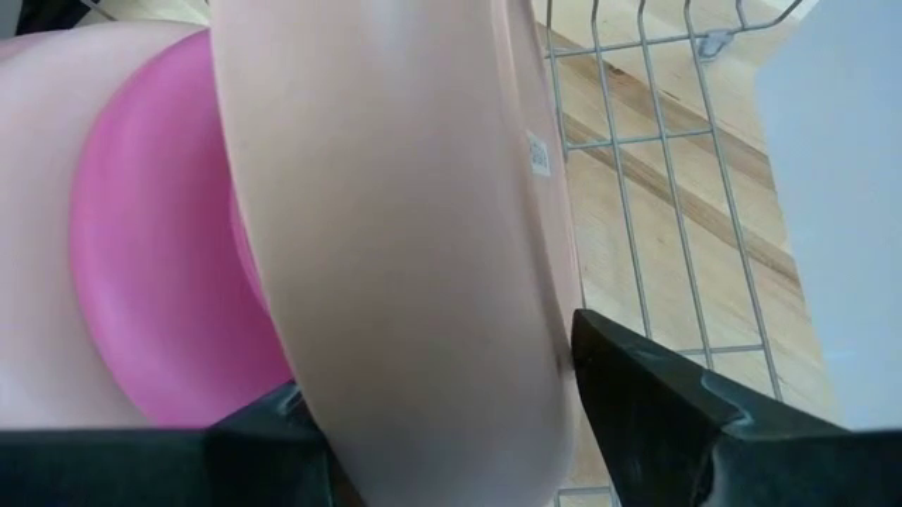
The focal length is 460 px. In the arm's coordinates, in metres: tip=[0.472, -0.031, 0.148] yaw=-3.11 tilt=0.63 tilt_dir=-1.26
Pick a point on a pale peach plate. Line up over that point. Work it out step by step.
Pale peach plate: at (409, 211)
Where the gripper would land: (492, 328)
Gap right in the picture ≈ -0.006 m
Gap up in the picture ≈ 0.012 m
Picture right, in the arm's axes = (cos(yaw), sin(yaw)) = (cos(-3.11), sin(-3.11)) = (-1.000, -0.032)
Picture up, in the arm's axes = (-sin(yaw), cos(yaw)) = (0.032, -1.000)
Move = gap right · picture right + gap up · picture up = -0.006 · (-1.000, -0.032) + 0.012 · (0.032, -1.000) = (0.006, -0.012) m
New position = tip + move = (0.472, -0.031) + (0.006, -0.012) = (0.478, -0.043) m
Distance to move = √(0.006² + (-0.012)²) = 0.013 m
Already lined up (within 0.02 m)? 0.013 < 0.02, so yes
